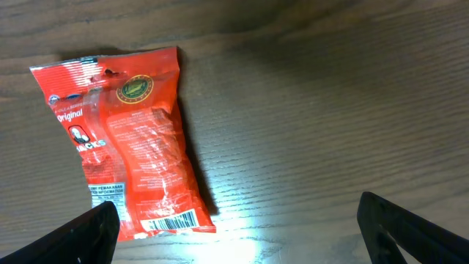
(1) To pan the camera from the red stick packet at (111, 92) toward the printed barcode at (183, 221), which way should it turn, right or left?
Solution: right
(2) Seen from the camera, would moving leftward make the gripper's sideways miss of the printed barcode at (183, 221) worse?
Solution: no
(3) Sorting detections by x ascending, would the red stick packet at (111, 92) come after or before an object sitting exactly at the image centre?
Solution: before
